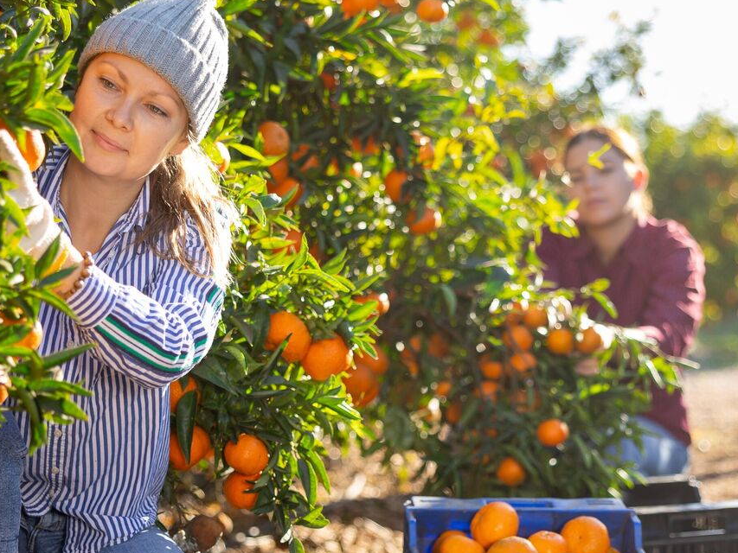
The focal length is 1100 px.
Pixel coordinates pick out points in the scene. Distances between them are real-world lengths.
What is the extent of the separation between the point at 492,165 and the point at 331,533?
164 cm

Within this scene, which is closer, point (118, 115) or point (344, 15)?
point (118, 115)

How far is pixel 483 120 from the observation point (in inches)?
126

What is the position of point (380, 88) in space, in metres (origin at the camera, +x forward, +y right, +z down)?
(2.95, 0.03, -0.50)

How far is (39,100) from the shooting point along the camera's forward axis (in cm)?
161

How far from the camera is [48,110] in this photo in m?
1.61

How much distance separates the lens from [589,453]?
2982mm

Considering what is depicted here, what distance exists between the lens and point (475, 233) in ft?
10.5

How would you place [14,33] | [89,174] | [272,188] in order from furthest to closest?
1. [272,188]
2. [89,174]
3. [14,33]

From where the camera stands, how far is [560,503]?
8.59 feet

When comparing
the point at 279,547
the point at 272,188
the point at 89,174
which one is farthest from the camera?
the point at 279,547

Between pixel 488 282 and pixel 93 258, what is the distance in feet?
4.25

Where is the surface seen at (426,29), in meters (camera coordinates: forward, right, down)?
(4.17, 0.21, -0.93)

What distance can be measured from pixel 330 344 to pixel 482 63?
1.34 meters

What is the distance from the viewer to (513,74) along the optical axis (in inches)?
160

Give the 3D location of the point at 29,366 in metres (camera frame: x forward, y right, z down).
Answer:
(1.54, -0.48, 0.13)

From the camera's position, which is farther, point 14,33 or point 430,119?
point 430,119

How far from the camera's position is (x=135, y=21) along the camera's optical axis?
81.4 inches

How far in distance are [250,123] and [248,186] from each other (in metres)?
0.52

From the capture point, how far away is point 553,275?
398 centimetres

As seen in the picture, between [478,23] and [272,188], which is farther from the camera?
[478,23]

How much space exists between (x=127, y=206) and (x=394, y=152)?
0.99 metres

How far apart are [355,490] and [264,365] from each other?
9.31 feet
